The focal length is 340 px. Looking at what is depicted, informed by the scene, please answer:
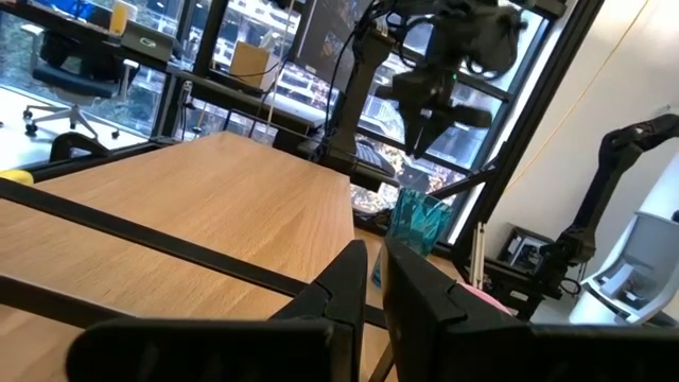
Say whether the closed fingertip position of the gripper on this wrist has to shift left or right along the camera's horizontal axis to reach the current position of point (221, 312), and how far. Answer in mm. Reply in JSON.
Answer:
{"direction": "left", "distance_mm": 64}

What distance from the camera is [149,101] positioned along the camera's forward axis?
306.4 centimetres

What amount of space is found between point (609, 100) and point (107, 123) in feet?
15.337

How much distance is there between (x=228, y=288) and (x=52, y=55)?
11.034 feet

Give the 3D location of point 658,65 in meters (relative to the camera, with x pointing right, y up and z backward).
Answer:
(2.837, 1.167, -3.059)

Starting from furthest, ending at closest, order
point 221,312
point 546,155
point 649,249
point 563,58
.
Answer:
point 546,155 > point 649,249 > point 563,58 > point 221,312

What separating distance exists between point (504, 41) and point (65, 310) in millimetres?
514

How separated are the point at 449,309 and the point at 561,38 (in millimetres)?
810

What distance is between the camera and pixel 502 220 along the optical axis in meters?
3.530

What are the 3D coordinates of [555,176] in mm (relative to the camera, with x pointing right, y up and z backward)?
(2109, 182, -3380)

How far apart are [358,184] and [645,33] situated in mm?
3494

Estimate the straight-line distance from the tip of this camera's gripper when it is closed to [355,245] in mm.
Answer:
13

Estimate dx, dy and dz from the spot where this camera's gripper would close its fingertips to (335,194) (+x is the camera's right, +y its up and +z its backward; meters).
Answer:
(-0.018, 0.019, -0.299)

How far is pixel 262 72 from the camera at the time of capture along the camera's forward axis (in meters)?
1.238

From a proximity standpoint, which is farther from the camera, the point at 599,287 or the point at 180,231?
the point at 599,287

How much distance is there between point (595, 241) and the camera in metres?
0.804

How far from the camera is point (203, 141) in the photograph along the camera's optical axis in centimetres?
40.3

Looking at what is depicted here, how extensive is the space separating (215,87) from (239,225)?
1.051 meters

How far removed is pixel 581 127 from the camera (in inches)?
128.10

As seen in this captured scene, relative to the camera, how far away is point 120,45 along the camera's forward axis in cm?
180.0

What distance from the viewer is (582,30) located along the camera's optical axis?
2.162 feet

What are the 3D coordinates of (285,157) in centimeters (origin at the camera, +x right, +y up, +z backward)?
(-8.3, 5.5, -50.3)

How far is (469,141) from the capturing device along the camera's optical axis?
344.5cm

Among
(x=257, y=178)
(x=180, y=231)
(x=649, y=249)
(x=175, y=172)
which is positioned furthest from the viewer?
(x=649, y=249)

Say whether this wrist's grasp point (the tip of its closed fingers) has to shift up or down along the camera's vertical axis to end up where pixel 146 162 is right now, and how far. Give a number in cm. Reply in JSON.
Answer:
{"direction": "up", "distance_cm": 4.5}

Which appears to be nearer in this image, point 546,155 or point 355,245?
point 355,245

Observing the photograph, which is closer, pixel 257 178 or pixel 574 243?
pixel 257 178
